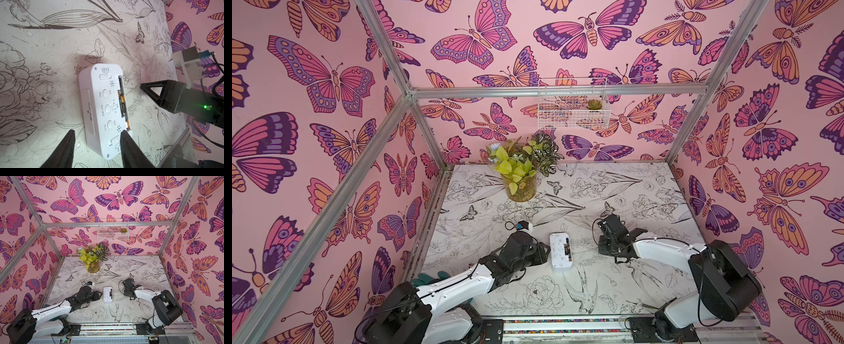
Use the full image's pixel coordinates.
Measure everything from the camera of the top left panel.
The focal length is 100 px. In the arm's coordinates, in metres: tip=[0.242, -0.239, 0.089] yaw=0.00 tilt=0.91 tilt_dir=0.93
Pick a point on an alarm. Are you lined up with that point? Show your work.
Alarm: pixel (104, 109)
Where the gripper would land, going straight down: (68, 123)
Offset right in the image ≈ 0.035 m
Offset up in the image ≈ 0.020 m
Image right, in the arm's axes = (cos(yaw), sin(yaw)) = (cos(0.00), sin(0.00)) = (1.000, 0.000)
Image up, in the arm's axes = (-sin(yaw), cos(yaw)) = (0.000, 1.000)
Move = offset right * image right + offset up * image up = 0.035 * (1.000, 0.000) + 0.020 * (0.000, 1.000) = (0.035, 0.020) m
Target = tip + move = (0.242, -0.239) + (0.035, 0.020) = (0.277, -0.219) m
Distance to move = sqrt(0.035^2 + 0.020^2) = 0.040 m
Lined up (within 0.02 m)? 0.040 >= 0.02, so no
